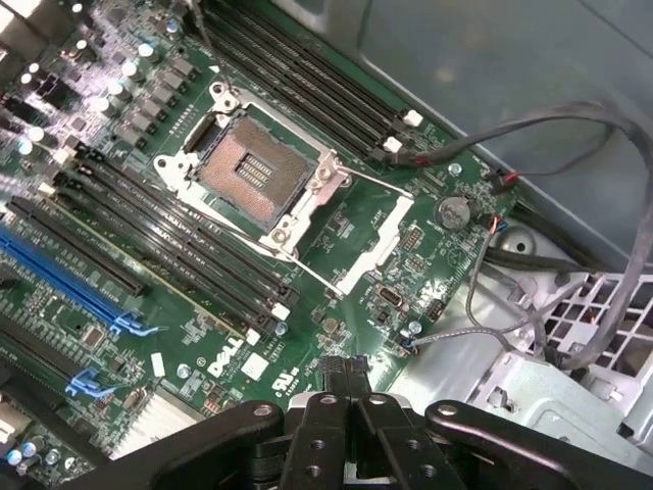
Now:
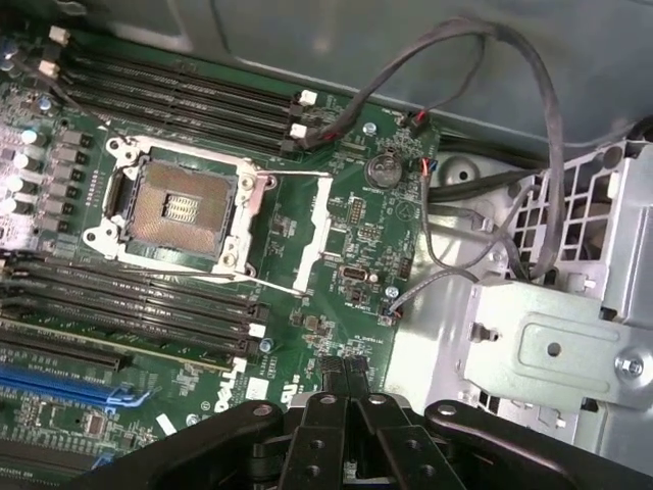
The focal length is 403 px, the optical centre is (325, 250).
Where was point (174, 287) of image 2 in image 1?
[219, 240]
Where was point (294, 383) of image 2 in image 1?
[291, 374]
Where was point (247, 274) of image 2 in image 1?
[291, 256]
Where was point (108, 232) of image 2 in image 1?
[180, 165]
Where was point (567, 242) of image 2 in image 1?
[607, 348]
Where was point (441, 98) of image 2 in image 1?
[534, 169]
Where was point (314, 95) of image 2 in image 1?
[420, 118]
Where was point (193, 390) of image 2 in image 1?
[196, 342]
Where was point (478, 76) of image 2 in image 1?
[583, 162]
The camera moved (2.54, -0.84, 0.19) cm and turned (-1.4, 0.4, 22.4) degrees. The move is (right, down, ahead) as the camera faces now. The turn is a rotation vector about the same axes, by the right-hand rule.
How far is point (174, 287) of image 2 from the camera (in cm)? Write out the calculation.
In image 1: (219, 240)
Lens distortion: small
Corrected for the turn = (219, 240) rotated by (1.4, -0.4, -22.4) degrees = (218, 272)
Parallax in x = 218 - 174 = 44 px
Pixels from centre = 218 - 325 = -107 px
Depth = (focal length * move right - pixels from centre * move ahead) / parallax = (403 * 2.54 - (-107) * 0.19) / 44 = (1023.62 - (-20.33)) / 44 = 1043.95 / 44 = 23.7 cm
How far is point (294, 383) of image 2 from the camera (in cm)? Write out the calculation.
In image 1: (291, 374)
Lens distortion: small
Corrected for the turn = (291, 374) rotated by (1.4, -0.4, -22.4) degrees = (336, 368)
Parallax in x = 336 - 294 = 42 px
Pixels from centre = 336 - 325 = 11 px
Depth = (focal length * move right - pixels from centre * move ahead) / parallax = (403 * 2.54 - 11 * 0.19) / 42 = (1023.62 - 2.09) / 42 = 1021.53 / 42 = 24.3 cm
